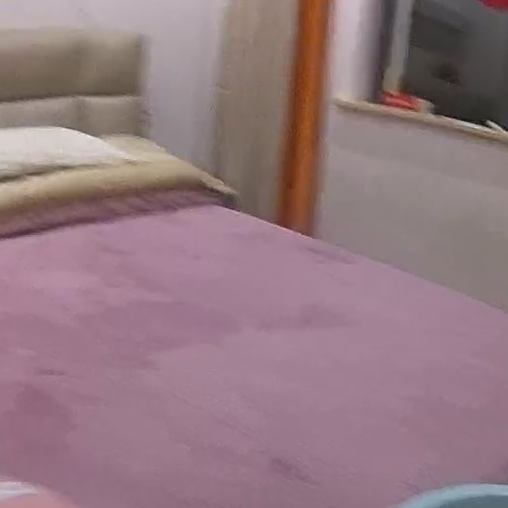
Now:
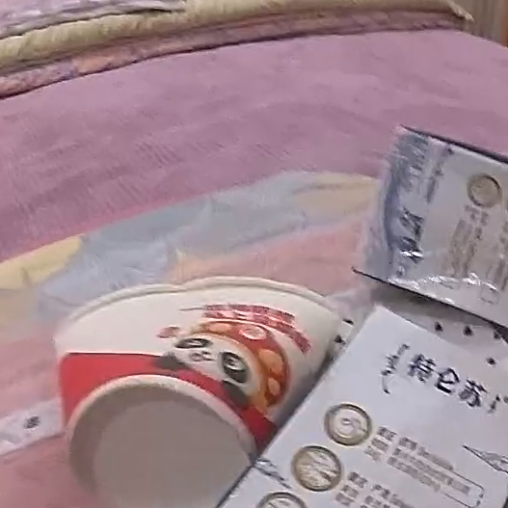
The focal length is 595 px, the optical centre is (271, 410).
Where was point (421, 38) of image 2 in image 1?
[170, 219]
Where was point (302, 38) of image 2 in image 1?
[50, 231]
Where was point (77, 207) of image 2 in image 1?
out of view
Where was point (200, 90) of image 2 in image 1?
out of view
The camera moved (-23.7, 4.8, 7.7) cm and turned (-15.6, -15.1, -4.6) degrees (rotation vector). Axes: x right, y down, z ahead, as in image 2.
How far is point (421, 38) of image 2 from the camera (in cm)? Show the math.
Same point in image 1: (170, 219)
Lens distortion: too large to triangulate
Depth by eye ≈ 138.9 cm
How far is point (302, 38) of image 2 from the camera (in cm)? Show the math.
Same point in image 1: (50, 231)
Lens distortion: too large to triangulate
Depth by eye ≈ 131.3 cm
